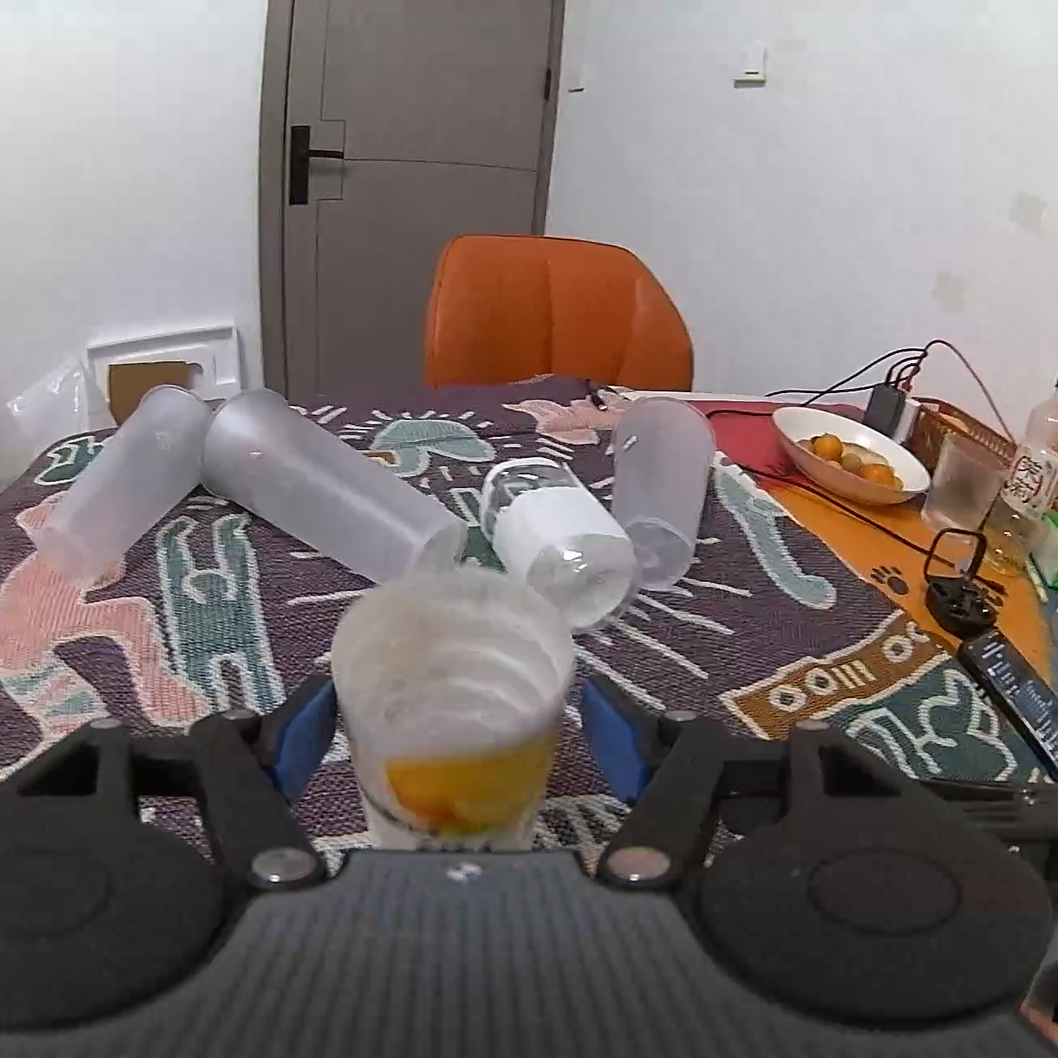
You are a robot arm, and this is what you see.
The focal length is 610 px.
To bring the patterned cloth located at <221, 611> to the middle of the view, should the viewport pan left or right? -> left
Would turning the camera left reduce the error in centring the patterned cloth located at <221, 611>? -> yes
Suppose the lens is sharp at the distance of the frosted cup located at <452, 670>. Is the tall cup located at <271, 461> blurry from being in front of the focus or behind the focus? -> behind the focus
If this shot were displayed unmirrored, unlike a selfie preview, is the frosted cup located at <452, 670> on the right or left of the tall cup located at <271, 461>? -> right
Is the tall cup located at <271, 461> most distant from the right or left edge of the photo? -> right
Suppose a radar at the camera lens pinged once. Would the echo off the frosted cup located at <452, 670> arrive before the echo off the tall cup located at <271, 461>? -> yes
